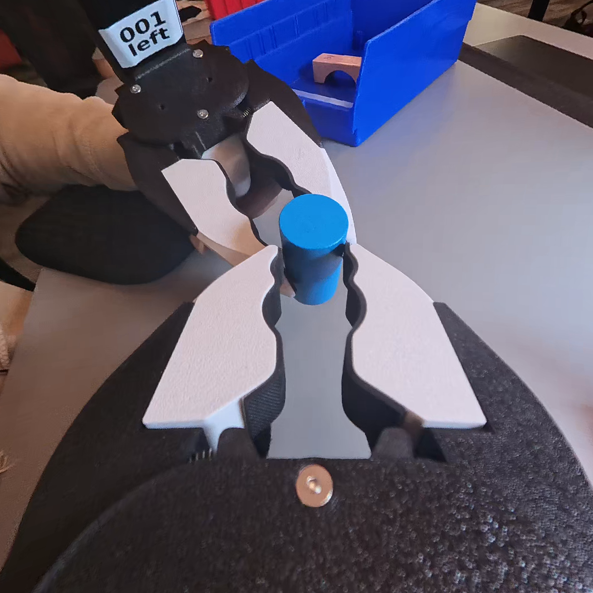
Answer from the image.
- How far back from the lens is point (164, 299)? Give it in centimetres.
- 25.0 centimetres.
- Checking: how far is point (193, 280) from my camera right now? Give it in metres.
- 0.256 metres.
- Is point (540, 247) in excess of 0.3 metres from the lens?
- No.
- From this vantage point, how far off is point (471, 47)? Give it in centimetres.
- 43.9 centimetres.
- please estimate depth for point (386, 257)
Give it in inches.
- 9.4 inches.
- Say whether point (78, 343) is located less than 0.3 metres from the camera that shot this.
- Yes.
